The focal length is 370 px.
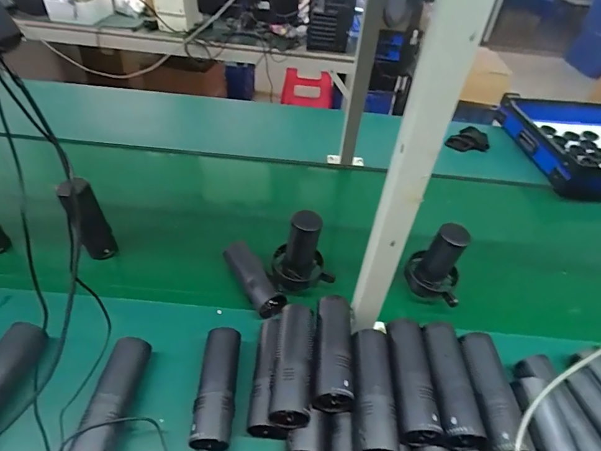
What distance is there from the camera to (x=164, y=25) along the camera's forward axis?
5.343ft

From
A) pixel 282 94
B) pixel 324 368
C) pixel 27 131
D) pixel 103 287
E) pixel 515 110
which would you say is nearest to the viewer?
pixel 324 368

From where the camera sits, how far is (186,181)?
1.175 m

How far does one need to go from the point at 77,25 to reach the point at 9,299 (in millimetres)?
1667

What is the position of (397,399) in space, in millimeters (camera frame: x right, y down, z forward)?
(125, 225, 485)

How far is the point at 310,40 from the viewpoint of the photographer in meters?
1.662

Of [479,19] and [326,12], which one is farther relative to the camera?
[326,12]

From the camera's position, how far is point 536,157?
1.129 metres

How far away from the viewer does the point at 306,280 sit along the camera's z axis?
685 mm

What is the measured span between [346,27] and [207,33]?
63.6 cm

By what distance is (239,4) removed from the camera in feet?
5.253

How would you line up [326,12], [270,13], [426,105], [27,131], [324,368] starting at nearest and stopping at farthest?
[426,105] < [324,368] < [27,131] < [326,12] < [270,13]

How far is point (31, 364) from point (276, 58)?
1.485 meters

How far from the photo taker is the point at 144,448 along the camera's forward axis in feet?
1.681

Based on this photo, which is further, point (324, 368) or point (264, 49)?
point (264, 49)

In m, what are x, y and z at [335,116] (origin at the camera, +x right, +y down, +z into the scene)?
(0.121, -0.375, 1.285)

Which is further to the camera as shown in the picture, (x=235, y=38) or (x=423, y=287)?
(x=235, y=38)

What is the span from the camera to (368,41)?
2.679 ft

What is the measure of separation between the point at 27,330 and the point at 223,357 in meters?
0.294

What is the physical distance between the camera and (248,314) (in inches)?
26.21

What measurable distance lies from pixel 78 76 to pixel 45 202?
1285 millimetres

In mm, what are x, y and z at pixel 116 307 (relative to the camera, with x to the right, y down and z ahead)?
(-321, 143, 651)

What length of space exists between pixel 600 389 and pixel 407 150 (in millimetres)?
504
